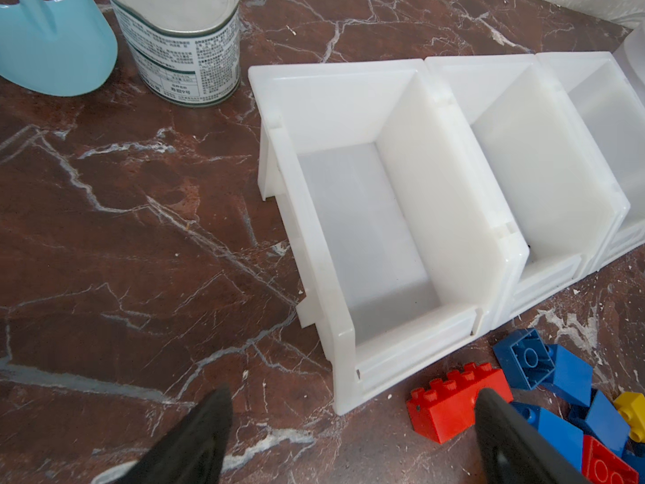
**Question:** What side-to-side motion aligns the claw with the can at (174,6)?
**Answer:** Left by 10.7cm

**Question:** gripper pushed 7cm where it points... still short of the blue brick at (569,381)? Yes or no?
**Answer:** Yes

**Question:** what's the side-to-side gap from the fingers to the blue trowel
**Answer:** Left by 20.7cm

**Question:** Which side would I find the blue brick at (569,381) on relative to my fingers, left or right?
**Answer:** Right

**Question:** Compute the distance along the gripper's forward axis from the finger tips to the can.
**Answer:** 16.4cm

**Question:** if the hand moves 8cm straight ahead, does it still fall short of the blue trowel
Yes or no?
**Answer:** Yes

